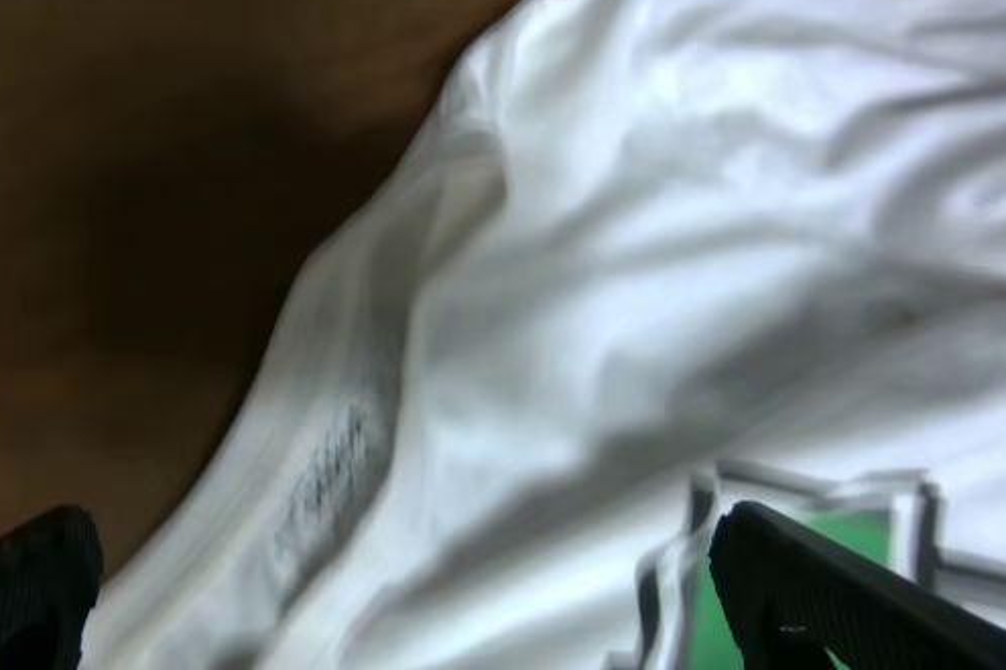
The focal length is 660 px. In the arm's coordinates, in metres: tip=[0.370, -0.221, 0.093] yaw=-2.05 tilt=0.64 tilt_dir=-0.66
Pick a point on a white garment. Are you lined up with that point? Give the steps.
White garment: pixel (692, 262)
Going straight down, the gripper lands at: (358, 478)
Offset right in the picture ≈ 0.109 m
Offset up in the picture ≈ 0.069 m
Picture right, in the arm's axes = (cos(yaw), sin(yaw)) = (cos(-2.05), sin(-2.05)) = (-0.461, -0.887)
Picture up, in the arm's axes = (-sin(yaw), cos(yaw)) = (0.887, -0.461)
Move = offset right × picture right + offset up × picture up = 0.109 × (-0.461, -0.887) + 0.069 × (0.887, -0.461) = (0.011, -0.128) m
Goal = tip + move = (0.370, -0.221) + (0.011, -0.128) = (0.381, -0.349) m
Length of the move = √(0.011² + (-0.128)²) = 0.128 m
Lined up (within 0.02 m)? 0.128 ≥ 0.02, so no
